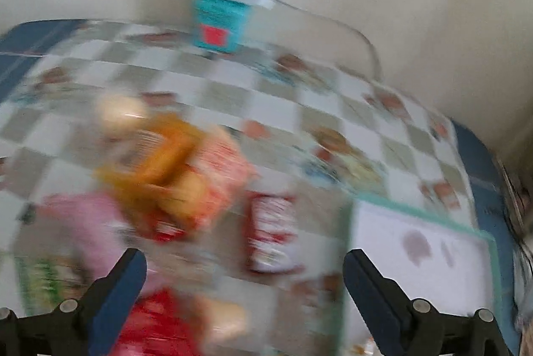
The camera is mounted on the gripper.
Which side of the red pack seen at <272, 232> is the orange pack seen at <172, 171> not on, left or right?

right

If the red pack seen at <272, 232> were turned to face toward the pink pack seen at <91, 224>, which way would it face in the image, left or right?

left

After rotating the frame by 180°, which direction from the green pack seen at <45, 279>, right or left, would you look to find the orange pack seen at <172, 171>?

left

